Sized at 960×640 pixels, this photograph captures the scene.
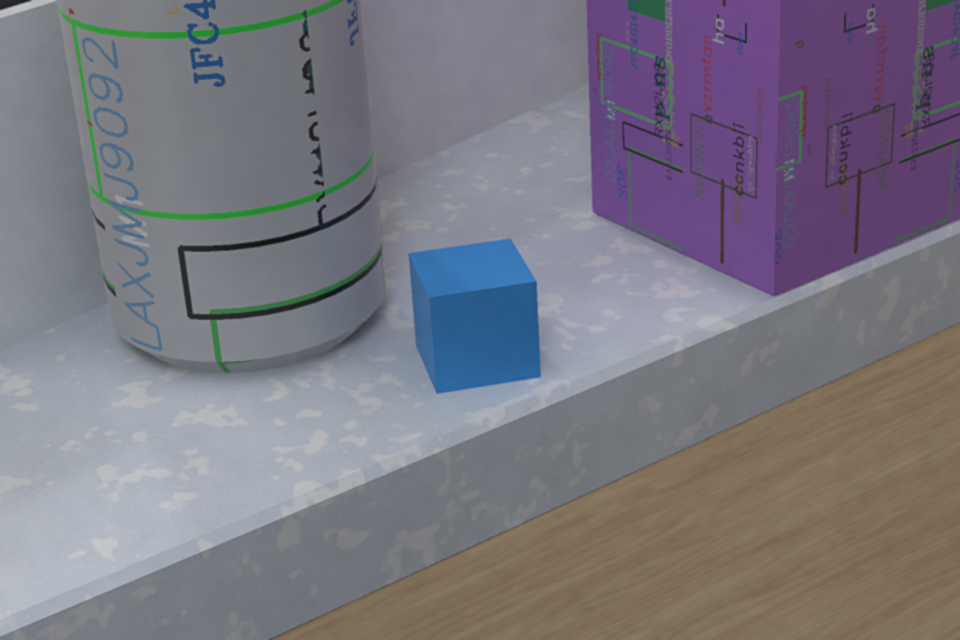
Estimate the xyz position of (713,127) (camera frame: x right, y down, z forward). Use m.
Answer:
(0.054, -0.044, 0.406)

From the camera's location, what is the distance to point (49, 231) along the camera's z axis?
407mm

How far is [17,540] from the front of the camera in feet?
1.100

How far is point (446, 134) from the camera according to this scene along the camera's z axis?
1.645 feet

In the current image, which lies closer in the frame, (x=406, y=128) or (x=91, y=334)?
(x=91, y=334)

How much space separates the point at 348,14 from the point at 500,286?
6.5cm

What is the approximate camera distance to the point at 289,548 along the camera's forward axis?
0.345 metres

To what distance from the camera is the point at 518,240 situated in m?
0.444

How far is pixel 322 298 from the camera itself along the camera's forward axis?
383mm

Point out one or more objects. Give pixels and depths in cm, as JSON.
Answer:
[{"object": "block", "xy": [475, 315], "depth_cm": 37.0}]

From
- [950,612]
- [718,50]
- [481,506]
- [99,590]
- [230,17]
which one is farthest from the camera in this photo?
[950,612]

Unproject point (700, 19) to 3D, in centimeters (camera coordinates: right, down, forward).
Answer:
(5.0, -6.8, 39.8)

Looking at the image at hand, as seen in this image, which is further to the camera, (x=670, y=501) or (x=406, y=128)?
(x=670, y=501)

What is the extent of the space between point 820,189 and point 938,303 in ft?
0.197

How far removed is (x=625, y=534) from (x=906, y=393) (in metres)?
0.441

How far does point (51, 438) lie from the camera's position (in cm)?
36.9

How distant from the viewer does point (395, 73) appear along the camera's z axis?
479mm

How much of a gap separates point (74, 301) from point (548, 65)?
0.175 m
